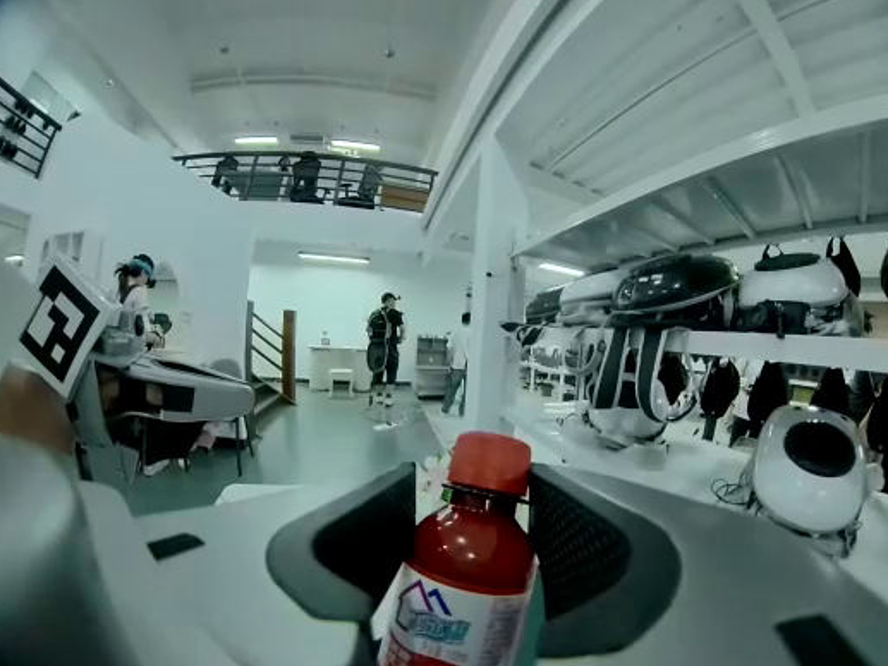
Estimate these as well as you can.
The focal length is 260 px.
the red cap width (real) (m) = 0.020
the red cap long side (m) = 0.028
